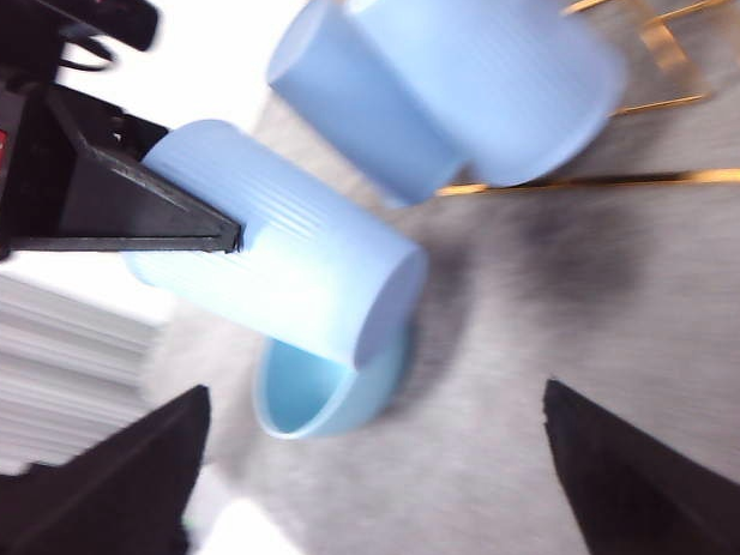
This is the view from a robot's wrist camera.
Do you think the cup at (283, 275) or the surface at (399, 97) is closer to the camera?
the cup at (283, 275)

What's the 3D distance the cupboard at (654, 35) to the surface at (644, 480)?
0.274 metres

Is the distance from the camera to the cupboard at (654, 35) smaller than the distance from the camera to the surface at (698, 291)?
nope

